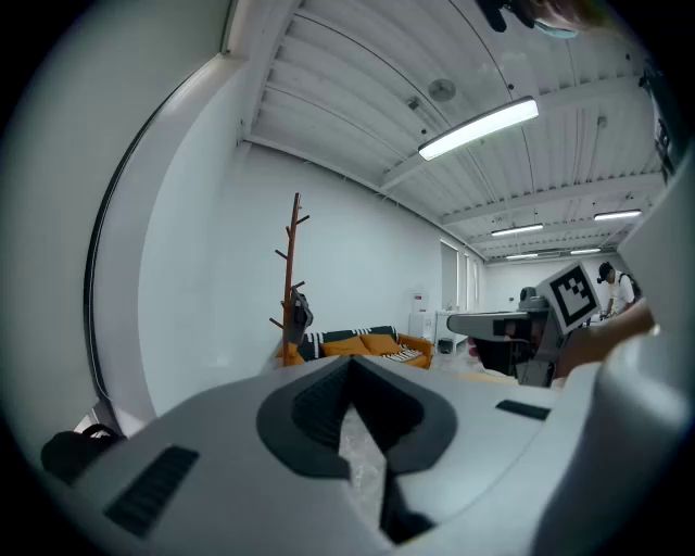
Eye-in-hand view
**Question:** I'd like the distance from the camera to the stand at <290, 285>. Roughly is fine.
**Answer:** 87 centimeters

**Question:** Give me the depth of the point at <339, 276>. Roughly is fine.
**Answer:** 196 centimeters

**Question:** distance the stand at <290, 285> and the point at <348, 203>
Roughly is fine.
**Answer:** 162 centimeters

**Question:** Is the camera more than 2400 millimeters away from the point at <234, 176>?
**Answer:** No

